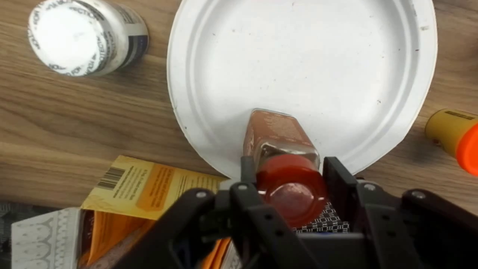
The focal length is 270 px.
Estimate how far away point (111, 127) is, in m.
0.251
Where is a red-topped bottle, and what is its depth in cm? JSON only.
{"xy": [285, 164], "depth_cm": 15.3}
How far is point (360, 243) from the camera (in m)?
0.093
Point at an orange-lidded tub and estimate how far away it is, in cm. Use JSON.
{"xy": [453, 138], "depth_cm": 23.0}
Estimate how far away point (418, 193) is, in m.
0.119
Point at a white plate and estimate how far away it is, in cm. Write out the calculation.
Location: (302, 71)
Opposite edges: (168, 89), (428, 89)
Span in pixels = 428 - 168 = 260 px
True span ≈ 22.1 cm
Distance from the camera = focal length · true span / span in pixels = 270 · 22.1 / 260 = 22.9 cm
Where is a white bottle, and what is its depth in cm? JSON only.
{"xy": [89, 39], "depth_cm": 14.6}
